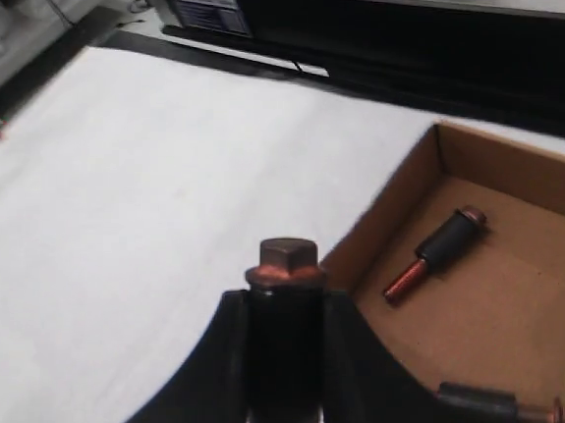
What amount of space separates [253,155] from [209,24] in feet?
0.814

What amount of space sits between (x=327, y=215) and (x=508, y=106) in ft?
0.537

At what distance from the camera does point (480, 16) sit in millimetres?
356

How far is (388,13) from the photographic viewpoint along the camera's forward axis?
397 millimetres

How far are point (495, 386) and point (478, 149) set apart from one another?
137 mm

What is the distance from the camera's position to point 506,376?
257 mm

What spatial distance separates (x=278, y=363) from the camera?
10.2 centimetres

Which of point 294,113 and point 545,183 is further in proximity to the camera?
point 294,113

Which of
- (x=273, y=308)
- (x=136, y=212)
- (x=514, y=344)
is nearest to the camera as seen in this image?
(x=273, y=308)

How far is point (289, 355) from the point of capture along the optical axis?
0.103m

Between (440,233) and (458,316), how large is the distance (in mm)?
52

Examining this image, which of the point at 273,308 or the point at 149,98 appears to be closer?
the point at 273,308

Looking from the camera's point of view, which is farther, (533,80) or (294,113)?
(294,113)

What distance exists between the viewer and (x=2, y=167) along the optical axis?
1.831 feet

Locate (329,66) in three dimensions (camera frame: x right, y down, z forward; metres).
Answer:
(0.046, -0.142, 0.464)

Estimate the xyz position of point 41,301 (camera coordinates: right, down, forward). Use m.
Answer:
(-0.201, 0.075, 0.411)

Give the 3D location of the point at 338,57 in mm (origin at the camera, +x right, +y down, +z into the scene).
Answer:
(55, -152, 467)

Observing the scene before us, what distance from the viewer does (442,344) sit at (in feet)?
0.909

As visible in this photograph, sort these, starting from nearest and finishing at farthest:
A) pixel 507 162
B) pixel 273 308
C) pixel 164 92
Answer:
pixel 273 308 < pixel 507 162 < pixel 164 92

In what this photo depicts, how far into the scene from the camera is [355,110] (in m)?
0.412

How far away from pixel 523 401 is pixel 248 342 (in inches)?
8.20

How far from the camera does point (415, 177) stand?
32.5 cm

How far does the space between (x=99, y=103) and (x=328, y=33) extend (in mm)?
286
